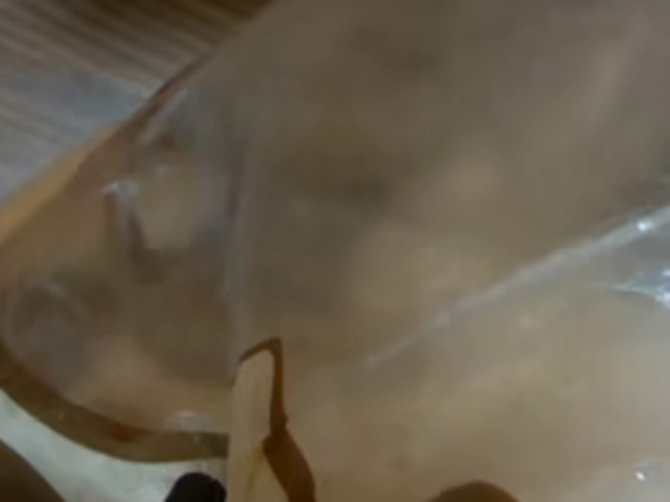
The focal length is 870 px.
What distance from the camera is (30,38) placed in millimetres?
183

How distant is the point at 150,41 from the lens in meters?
0.185

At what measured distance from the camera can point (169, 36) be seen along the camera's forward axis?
185mm

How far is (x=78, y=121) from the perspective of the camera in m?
0.193

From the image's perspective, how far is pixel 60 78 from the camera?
187 millimetres

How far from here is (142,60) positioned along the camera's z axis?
0.187m

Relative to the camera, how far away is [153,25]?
0.603 feet

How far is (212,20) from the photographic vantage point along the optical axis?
18.4 centimetres
